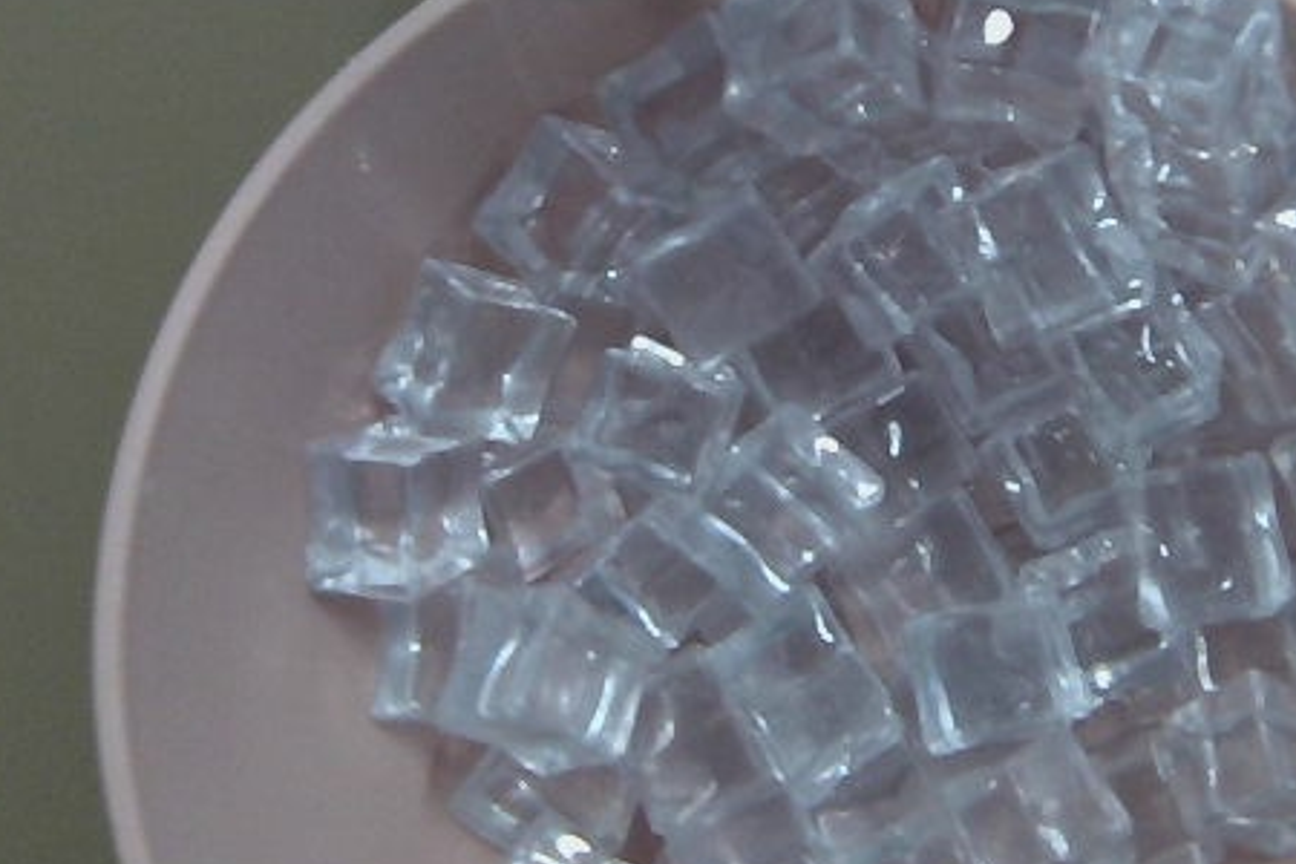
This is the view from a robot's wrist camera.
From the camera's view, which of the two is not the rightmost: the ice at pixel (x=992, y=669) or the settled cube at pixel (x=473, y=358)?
The settled cube
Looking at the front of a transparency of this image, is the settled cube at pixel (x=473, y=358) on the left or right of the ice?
Left
